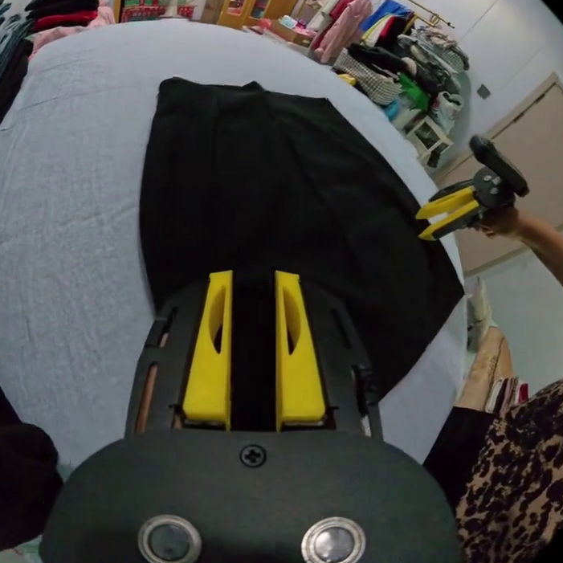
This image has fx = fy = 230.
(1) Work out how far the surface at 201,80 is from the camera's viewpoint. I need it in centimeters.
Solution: Roughly 31.0 cm from the viewpoint.
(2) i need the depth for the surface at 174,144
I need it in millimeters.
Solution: Depth: 228 mm.
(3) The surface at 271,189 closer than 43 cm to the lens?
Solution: yes
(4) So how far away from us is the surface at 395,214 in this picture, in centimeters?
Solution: Roughly 38.8 cm.
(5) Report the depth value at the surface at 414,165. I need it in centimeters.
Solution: Somewhere near 57.3 cm.
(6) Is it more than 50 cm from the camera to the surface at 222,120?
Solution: no
